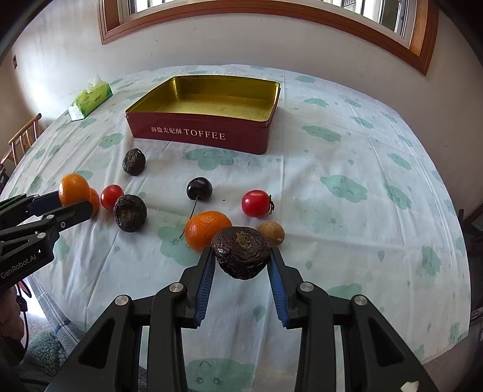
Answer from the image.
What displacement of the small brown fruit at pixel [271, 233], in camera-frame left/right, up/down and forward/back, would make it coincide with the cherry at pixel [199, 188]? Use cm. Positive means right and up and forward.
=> -6.9, 4.1, 2.7
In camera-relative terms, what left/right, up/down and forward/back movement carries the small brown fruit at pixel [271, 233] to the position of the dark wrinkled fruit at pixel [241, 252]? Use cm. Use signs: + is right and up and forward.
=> -2.7, -0.3, -5.4
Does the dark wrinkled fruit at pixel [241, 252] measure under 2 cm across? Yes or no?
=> no
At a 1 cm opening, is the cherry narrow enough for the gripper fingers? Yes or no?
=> no
